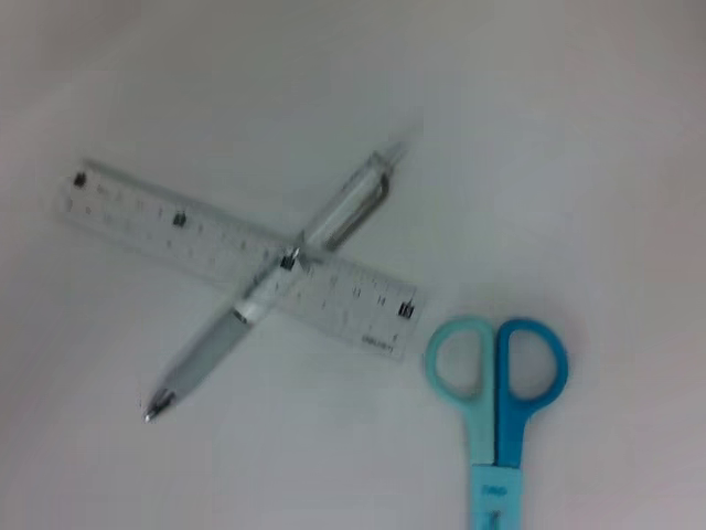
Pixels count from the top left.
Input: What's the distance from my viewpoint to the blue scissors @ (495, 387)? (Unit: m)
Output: 0.252
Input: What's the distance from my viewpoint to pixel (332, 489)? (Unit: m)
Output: 0.257
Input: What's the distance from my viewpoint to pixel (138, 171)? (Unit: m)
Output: 0.281
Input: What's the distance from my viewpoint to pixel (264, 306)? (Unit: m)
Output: 0.261
